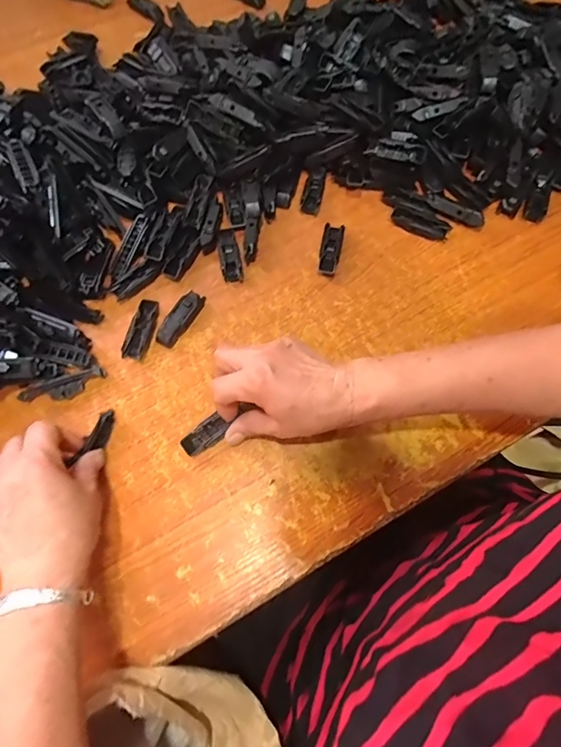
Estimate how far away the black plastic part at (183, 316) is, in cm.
44.9
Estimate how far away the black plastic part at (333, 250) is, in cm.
48.1
